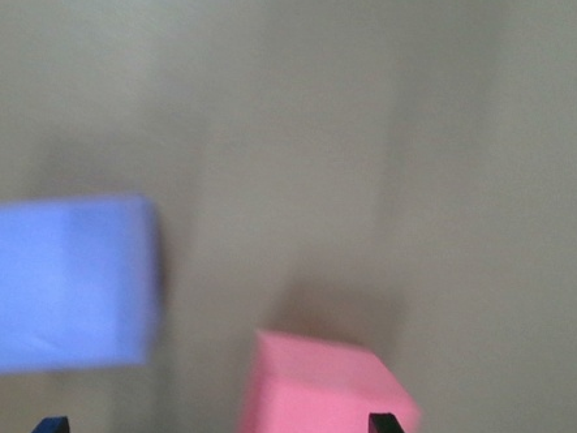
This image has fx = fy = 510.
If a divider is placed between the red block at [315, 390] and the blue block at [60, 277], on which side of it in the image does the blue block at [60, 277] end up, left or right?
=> Left.
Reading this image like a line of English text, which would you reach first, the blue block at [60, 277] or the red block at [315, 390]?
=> The blue block.
